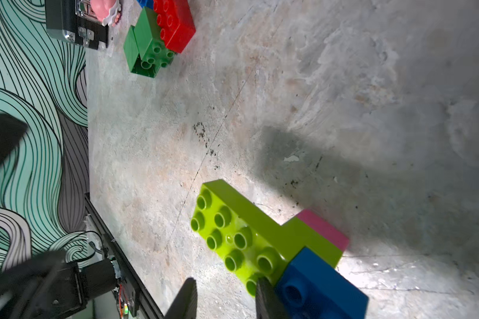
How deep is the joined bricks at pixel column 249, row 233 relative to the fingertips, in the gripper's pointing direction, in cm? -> Approximately 1.2 cm.
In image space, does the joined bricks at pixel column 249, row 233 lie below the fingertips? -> No.
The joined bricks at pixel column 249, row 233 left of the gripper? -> No
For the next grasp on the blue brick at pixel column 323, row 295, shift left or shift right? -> Hmm, right.
